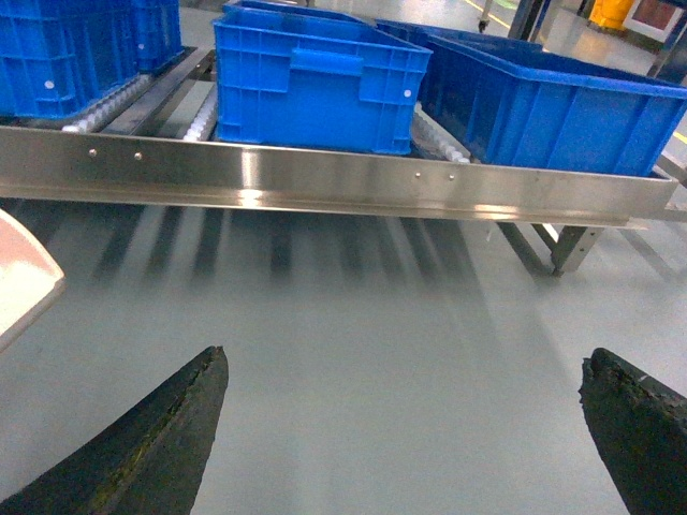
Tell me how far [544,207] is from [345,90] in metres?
0.402

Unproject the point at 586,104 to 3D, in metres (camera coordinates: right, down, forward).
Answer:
(0.385, -0.264, 0.693)

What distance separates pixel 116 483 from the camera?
0.205 ft

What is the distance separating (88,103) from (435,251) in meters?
0.848

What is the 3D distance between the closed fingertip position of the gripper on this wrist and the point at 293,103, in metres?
0.606

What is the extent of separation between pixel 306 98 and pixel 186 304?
488mm

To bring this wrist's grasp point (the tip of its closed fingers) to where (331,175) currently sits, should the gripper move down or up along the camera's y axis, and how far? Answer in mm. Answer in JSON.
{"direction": "up", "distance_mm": 161}

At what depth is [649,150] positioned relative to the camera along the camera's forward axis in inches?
30.17

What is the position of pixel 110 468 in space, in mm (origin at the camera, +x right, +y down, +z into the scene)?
(-36, 30, 64)

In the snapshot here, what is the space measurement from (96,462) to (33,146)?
67.1 cm

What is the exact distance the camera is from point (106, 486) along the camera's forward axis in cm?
6.1

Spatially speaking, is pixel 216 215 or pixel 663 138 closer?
pixel 663 138

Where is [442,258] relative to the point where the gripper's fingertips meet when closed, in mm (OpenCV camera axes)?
(243, -46, 1060)

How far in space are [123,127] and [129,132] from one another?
18 millimetres

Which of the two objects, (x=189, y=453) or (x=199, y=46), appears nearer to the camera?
(x=189, y=453)

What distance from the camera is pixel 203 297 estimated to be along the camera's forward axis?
90.0 centimetres

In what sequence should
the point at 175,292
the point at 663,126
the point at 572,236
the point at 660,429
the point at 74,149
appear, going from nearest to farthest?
the point at 660,429
the point at 74,149
the point at 663,126
the point at 175,292
the point at 572,236

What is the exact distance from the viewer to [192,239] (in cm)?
105.3

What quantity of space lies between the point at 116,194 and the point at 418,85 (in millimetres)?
479

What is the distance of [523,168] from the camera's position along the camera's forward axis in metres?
0.704

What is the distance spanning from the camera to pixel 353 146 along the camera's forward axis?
2.284ft

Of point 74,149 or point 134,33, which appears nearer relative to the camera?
point 74,149

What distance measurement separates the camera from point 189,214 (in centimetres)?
112.5

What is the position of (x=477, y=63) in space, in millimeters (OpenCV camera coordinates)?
(235, -374, 787)

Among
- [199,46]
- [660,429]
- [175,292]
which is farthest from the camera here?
[199,46]

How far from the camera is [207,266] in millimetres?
979

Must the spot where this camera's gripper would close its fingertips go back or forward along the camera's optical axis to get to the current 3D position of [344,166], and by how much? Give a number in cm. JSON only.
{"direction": "forward", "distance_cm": 54.3}
